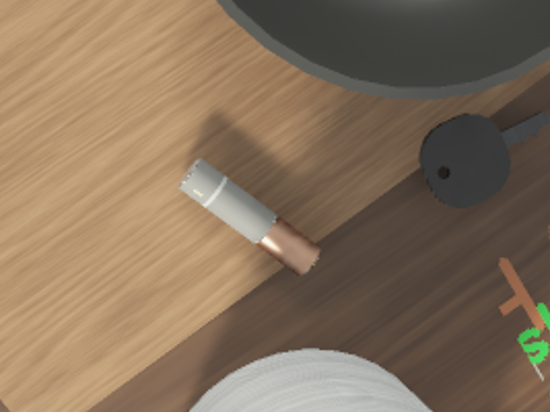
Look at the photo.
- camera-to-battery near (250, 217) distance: 29.8 cm
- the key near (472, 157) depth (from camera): 31.6 cm
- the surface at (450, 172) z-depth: 31.5 cm
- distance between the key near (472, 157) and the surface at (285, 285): 6.9 cm
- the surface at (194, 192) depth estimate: 29.6 cm
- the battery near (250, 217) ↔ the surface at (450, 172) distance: 6.4 cm
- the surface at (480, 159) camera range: 31.6 cm
